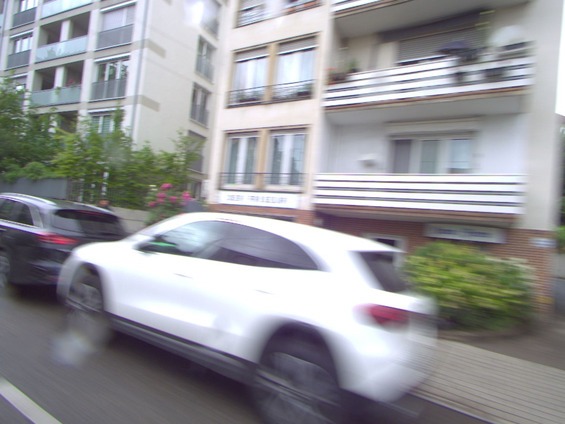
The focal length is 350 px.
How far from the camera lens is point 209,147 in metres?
22.6

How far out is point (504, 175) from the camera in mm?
8633

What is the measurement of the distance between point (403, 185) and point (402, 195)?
10.3 inches

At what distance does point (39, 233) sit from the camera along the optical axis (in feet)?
16.2

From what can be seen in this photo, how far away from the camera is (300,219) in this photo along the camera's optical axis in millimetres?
10186

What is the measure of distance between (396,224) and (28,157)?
1872 cm

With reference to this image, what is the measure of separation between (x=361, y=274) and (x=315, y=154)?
7.81 m

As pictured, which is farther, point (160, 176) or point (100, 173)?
point (160, 176)

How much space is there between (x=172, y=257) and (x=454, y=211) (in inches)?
275

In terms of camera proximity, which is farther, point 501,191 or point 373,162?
point 373,162

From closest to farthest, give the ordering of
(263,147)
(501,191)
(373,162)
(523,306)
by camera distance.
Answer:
(523,306)
(501,191)
(373,162)
(263,147)

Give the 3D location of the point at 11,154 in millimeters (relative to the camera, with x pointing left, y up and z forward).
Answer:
(13771, 2802, 17977)

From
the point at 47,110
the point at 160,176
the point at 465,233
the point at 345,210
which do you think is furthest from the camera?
the point at 47,110

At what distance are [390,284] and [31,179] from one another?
17.4m

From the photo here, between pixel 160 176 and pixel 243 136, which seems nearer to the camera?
pixel 243 136

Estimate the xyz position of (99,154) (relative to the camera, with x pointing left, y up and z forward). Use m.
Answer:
(8.03, 2.44, 15.52)

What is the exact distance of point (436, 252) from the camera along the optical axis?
707cm

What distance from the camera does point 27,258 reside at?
15.9 feet

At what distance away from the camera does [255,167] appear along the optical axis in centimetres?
1184

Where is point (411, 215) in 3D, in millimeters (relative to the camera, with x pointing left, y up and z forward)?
(-3218, -90, 8648)

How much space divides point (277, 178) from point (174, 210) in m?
3.79

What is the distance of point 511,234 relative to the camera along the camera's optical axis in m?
8.40

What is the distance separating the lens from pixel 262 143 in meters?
11.3
